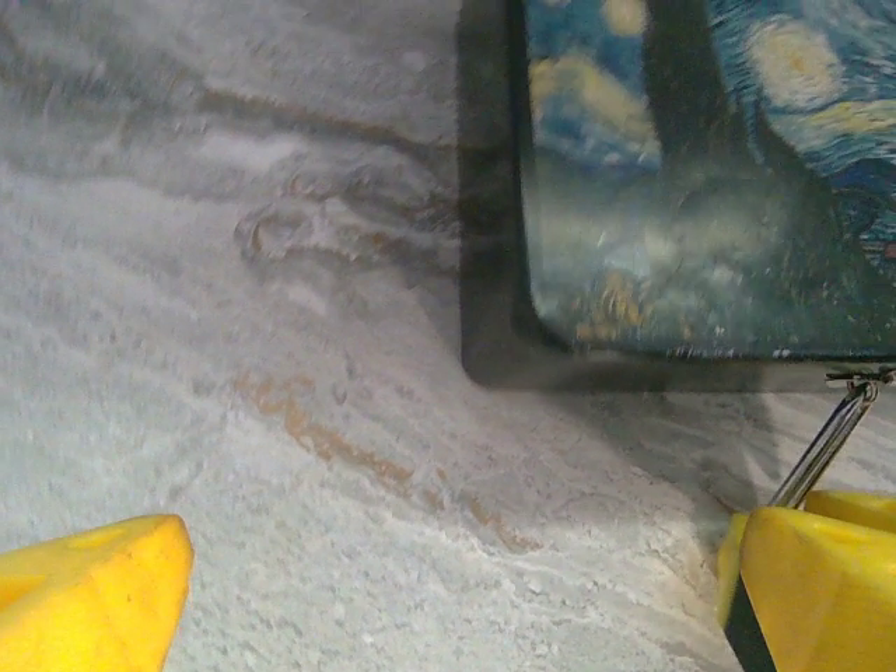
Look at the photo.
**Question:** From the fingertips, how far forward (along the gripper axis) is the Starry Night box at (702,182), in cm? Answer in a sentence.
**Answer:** It's 8.2 cm.

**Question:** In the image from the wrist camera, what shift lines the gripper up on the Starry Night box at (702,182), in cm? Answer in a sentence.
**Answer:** Translate 6.4 cm to the right and 4.6 cm up.

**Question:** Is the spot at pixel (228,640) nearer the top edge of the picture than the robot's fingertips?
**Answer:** No.

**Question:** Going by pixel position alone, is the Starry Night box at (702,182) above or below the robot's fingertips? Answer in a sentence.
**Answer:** In the camera image, the Starry Night box at (702,182) is above the robot's fingertips.

